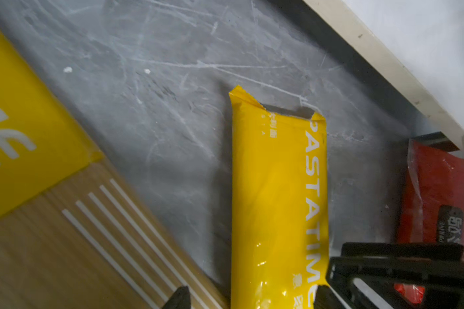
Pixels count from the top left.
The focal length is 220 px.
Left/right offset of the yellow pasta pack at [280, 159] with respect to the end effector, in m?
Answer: 0.018m right
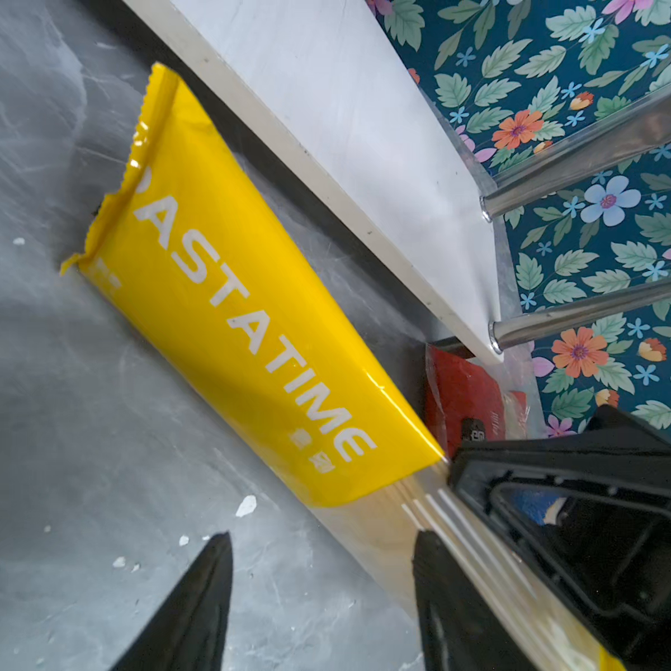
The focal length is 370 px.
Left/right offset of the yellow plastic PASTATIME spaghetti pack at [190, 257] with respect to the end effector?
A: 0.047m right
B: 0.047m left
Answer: B
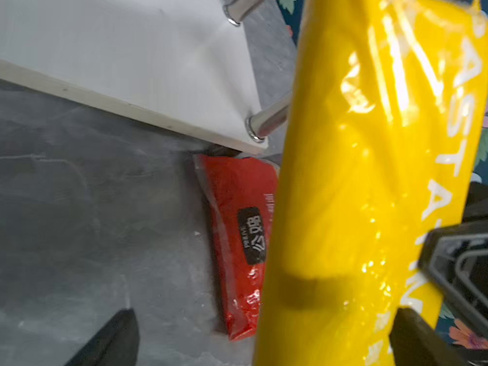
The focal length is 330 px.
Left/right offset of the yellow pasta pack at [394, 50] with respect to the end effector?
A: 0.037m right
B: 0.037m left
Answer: A
